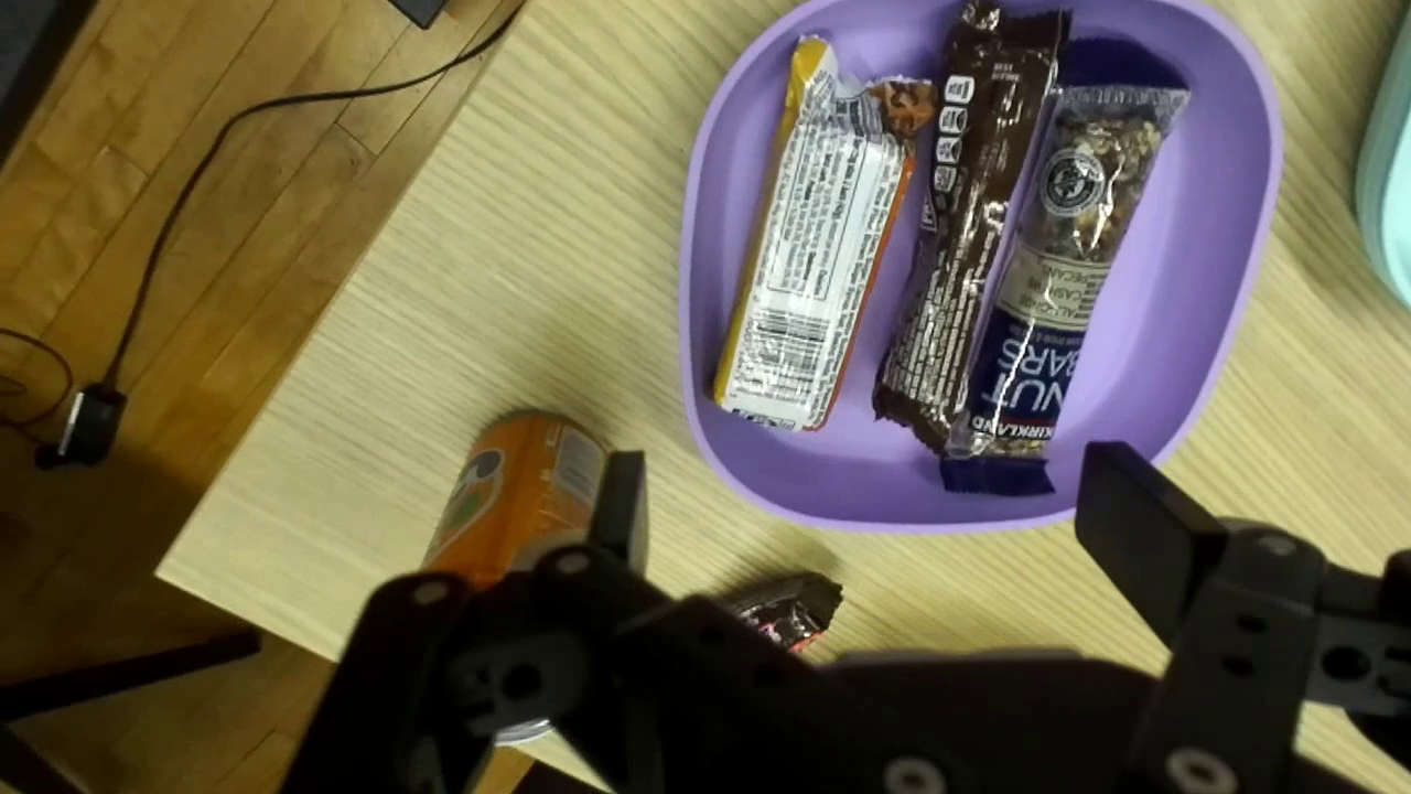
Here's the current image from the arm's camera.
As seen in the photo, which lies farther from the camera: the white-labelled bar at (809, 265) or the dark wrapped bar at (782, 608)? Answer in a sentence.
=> Between the dark wrapped bar at (782, 608) and the white-labelled bar at (809, 265), the one that lies farther from the camera is the dark wrapped bar.
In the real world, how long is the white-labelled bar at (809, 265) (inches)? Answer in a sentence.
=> Measured along its longest side, the white-labelled bar at (809, 265) is about 4.5 inches.
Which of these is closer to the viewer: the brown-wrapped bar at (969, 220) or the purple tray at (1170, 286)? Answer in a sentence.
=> Of the brown-wrapped bar at (969, 220) and the purple tray at (1170, 286), nearest the camera position is the brown-wrapped bar.
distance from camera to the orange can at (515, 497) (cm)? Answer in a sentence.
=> The z-distance from the camera to the orange can at (515, 497) is 24.8 centimeters.
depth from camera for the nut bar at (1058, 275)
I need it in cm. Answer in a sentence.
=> The nut bar at (1058, 275) has a depth from the camera of 25.9 centimeters.
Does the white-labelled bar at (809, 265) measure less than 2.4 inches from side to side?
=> Yes
